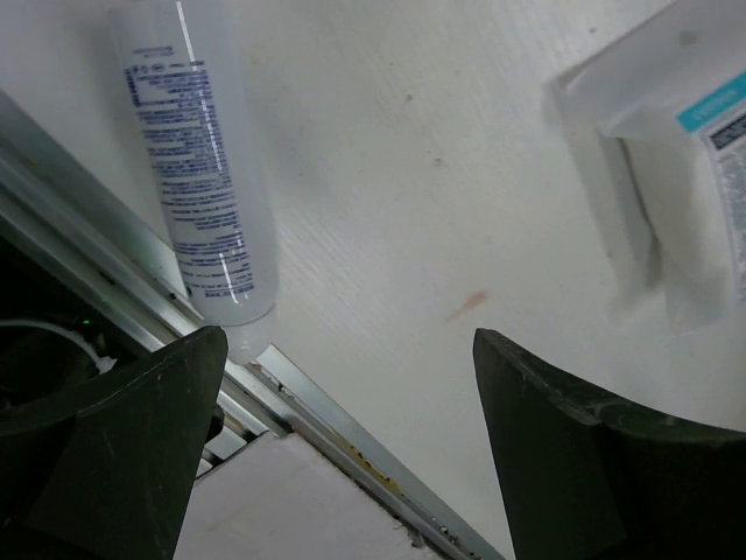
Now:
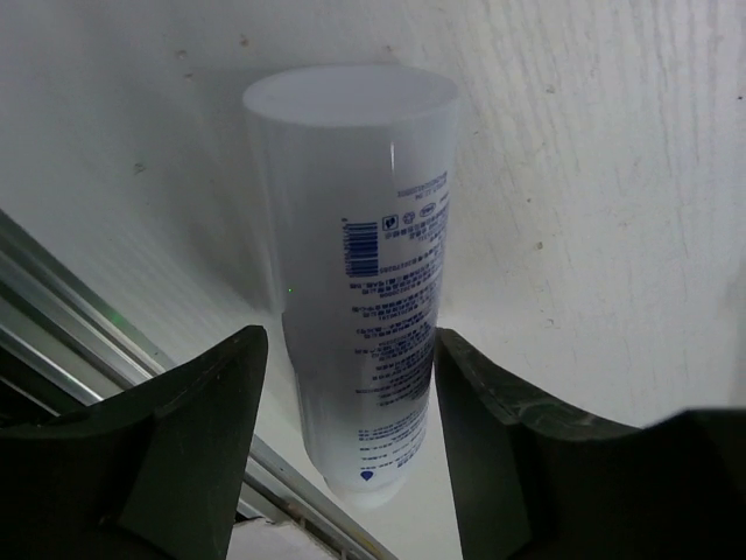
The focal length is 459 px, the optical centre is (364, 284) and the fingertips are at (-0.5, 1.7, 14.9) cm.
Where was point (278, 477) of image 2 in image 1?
[278, 395]
